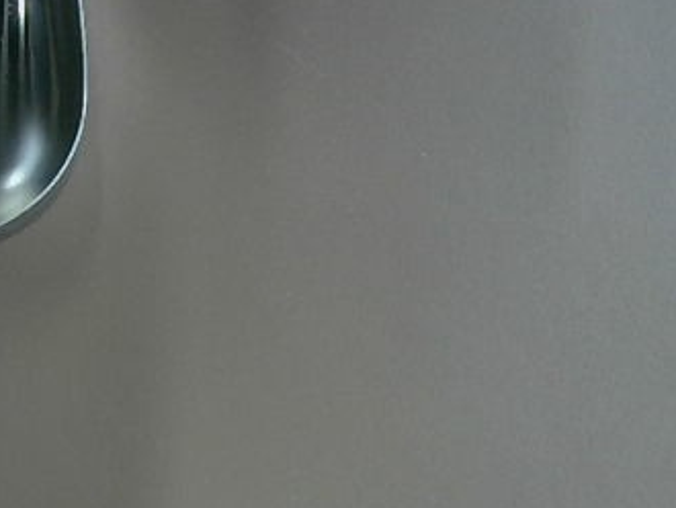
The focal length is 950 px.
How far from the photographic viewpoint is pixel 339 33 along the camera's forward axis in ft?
1.17

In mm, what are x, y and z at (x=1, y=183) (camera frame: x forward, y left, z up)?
(319, 116, 24)

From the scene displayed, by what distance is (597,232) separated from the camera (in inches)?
14.24

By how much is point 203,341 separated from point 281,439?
47 millimetres

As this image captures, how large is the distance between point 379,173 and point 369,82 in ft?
0.11

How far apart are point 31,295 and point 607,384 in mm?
217

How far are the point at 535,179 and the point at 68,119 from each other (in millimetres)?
172

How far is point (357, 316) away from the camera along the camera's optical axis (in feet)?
1.17

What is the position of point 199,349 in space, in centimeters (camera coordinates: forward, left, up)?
(35.1, 5.2, -3.6)

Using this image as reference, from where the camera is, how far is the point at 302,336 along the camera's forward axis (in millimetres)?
354

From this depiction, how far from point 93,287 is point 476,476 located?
0.16m

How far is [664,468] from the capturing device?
0.36m

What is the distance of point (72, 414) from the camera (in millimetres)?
347

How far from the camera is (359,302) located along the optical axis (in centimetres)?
35.6

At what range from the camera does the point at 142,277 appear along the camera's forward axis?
35.0cm

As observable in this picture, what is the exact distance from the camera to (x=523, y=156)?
1.182 ft

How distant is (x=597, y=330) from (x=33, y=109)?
0.22 m

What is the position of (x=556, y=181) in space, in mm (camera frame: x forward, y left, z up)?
(361, -81, 27)
